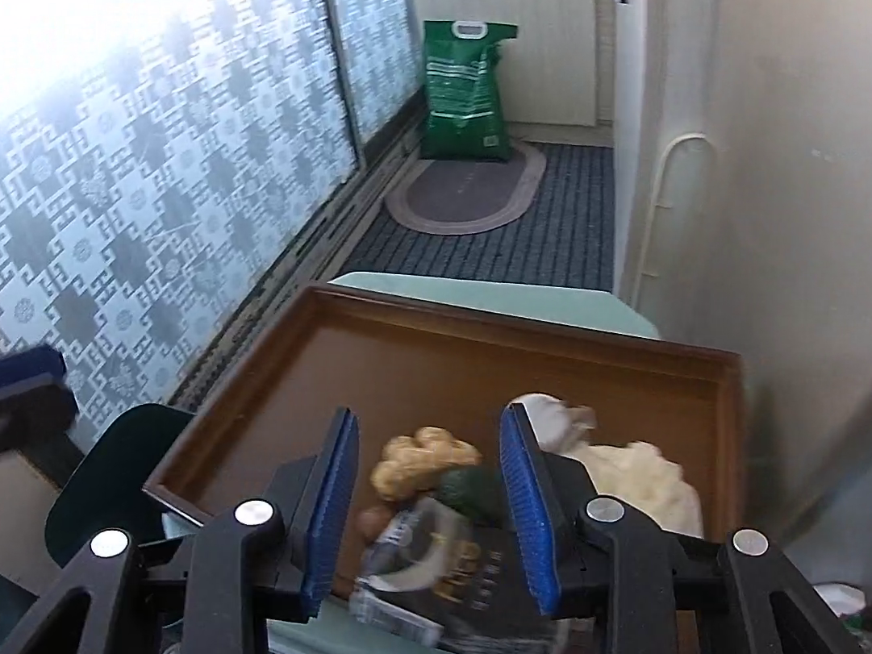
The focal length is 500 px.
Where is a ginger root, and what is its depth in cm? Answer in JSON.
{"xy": [410, 468], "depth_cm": 20.6}
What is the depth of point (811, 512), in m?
0.196
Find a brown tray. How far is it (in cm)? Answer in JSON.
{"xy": [400, 362], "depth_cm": 28.6}
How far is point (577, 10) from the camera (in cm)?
116.2
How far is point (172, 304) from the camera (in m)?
0.660
